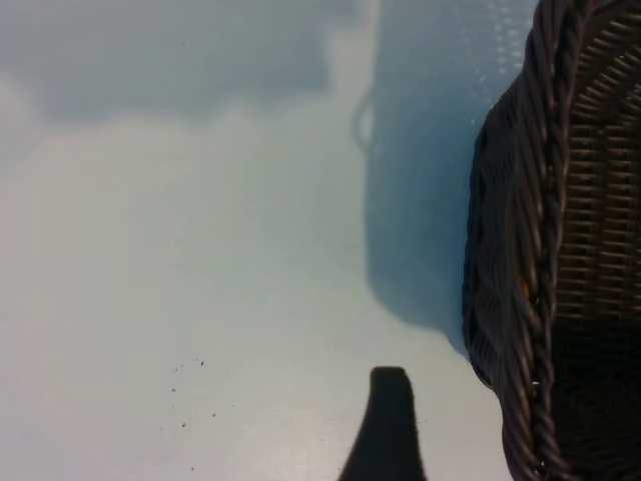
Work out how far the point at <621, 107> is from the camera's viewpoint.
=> About 21.9 centimeters
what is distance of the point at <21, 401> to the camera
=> About 21.0 centimeters
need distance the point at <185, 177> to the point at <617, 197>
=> About 18.7 centimeters
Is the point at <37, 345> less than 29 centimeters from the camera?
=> Yes
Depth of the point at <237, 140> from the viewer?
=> About 21.6 centimeters
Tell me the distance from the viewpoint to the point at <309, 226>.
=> About 22.4 centimeters
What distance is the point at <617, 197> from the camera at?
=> About 23.0 centimeters
